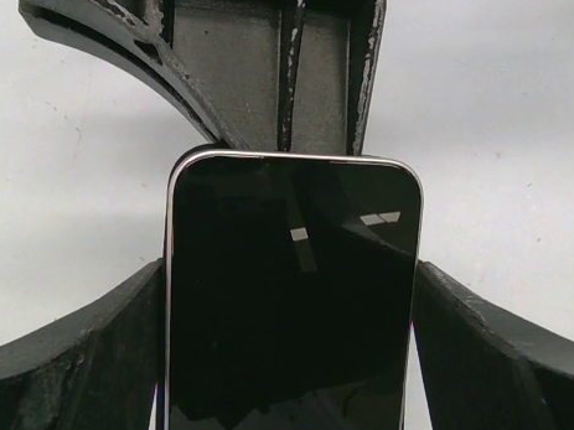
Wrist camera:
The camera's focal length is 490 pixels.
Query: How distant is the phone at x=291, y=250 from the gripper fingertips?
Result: 0.6 in
